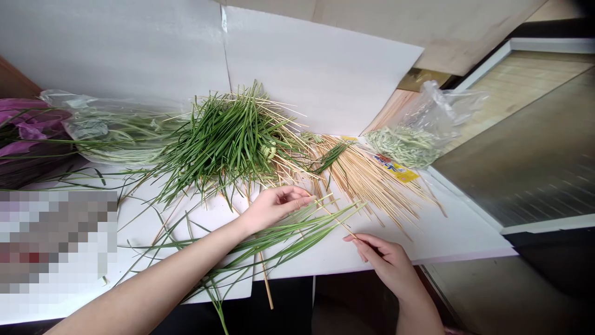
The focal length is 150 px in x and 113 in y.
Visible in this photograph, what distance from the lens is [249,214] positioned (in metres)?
0.221

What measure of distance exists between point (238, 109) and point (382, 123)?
548mm

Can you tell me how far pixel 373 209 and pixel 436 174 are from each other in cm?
34.8

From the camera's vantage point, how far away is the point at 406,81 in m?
0.461

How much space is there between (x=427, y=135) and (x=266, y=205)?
0.530 m

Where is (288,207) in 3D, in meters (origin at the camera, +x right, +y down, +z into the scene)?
(-0.004, 0.078, 0.234)

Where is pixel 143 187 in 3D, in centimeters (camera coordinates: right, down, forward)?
(-31.9, 5.1, 31.9)

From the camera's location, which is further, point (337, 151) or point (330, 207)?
point (337, 151)

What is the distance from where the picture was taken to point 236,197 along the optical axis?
12.90 inches

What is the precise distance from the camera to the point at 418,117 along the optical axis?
1.434 feet

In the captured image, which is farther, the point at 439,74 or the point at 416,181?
the point at 439,74

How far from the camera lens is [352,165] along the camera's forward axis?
47.0 centimetres

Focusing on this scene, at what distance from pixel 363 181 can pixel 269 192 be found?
0.305 m

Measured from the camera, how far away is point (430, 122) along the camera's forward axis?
42.4 cm

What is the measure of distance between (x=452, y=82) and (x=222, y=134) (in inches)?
28.24

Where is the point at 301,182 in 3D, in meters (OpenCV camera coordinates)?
(0.027, 0.044, 0.399)

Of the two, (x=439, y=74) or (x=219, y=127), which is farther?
(x=439, y=74)

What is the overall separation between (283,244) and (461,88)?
0.740 metres

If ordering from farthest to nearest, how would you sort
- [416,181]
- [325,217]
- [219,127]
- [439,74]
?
[439,74]
[416,181]
[219,127]
[325,217]

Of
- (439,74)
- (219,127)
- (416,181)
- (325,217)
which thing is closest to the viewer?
(325,217)

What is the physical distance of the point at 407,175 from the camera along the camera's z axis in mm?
478

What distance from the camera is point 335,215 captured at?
0.259m

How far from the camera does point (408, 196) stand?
41.1cm
